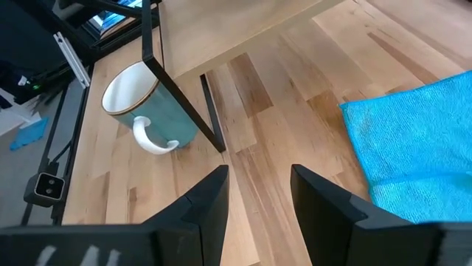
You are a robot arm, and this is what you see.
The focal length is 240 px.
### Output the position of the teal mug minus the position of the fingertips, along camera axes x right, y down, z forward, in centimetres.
-13.7, -6.0, 18.7

